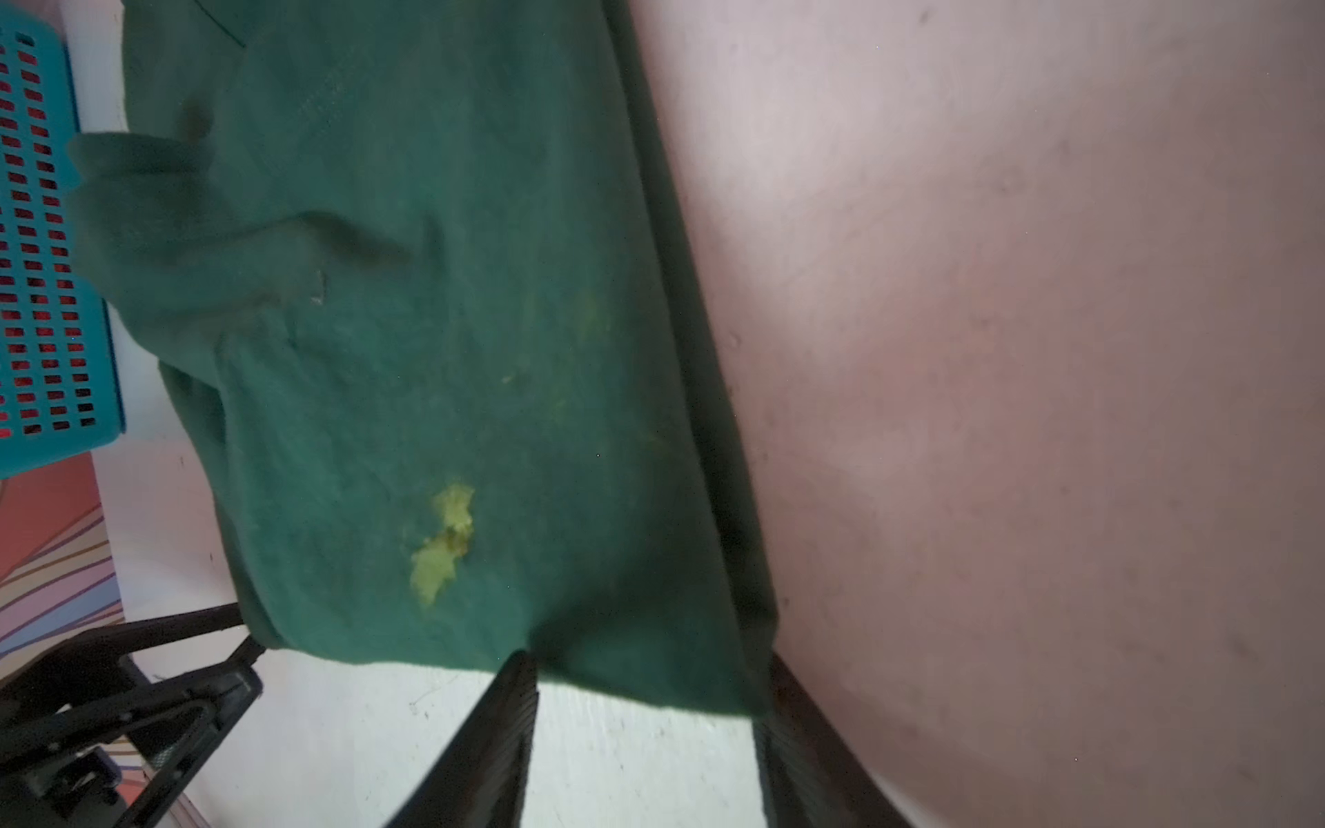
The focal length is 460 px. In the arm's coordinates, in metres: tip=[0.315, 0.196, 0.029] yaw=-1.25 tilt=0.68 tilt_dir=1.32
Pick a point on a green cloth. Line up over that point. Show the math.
Green cloth: pixel (379, 228)
Spot straight below the gripper: (632, 677)
Gap right in the image ≈ -0.062 m
Gap up in the image ≈ 0.088 m
Image right, in the arm's axes = (cos(yaw), sin(yaw)) = (cos(-1.25), sin(-1.25)) = (0.315, -0.949)
Image up, in the arm's axes = (-sin(yaw), cos(yaw)) = (0.949, 0.315)
Move = gap right × image right + gap up × image up = -0.062 × (0.315, -0.949) + 0.088 × (0.949, 0.315) = (0.064, 0.087) m
New position = tip + move = (0.315, 0.196) + (0.064, 0.087) = (0.379, 0.283) m
Distance to move = √(0.064² + 0.087²) = 0.108 m
Lined up to begin with (within 0.02 m)? 0.108 ≥ 0.02, so no
